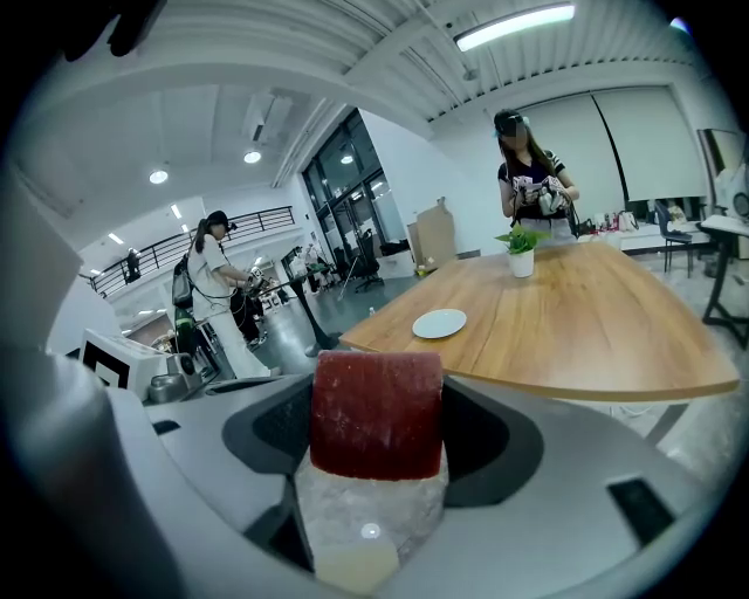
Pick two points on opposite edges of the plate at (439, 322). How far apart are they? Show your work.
True size ≈ 15.1 cm
Edges: (413, 324), (465, 324)
Size in pixels = 465 - 413 = 52 px
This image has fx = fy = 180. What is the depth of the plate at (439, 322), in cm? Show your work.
Distance = focal length × true size / size in pixels = 180 × 15.1 / 52 = 52.3 cm
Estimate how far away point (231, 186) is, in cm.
463.8
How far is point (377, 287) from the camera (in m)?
3.63
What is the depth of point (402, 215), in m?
3.67
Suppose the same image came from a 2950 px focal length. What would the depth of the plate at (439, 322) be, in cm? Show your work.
Distance = focal length × true size / size in pixels = 2950 × 15.1 / 52 = 856.6 cm
